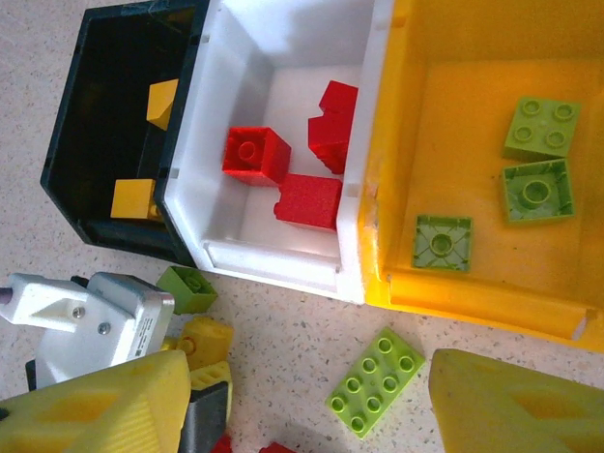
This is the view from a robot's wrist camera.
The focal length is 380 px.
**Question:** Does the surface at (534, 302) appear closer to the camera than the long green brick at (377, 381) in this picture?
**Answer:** Yes.

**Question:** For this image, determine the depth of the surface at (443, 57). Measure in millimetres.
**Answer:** 249 mm.

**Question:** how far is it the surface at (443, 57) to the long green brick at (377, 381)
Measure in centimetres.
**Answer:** 21.3 cm.

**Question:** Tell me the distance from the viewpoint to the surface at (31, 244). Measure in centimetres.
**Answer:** 39.0 cm.

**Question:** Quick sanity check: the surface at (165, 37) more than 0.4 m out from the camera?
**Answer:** No.

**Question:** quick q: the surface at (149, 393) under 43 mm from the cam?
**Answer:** No.

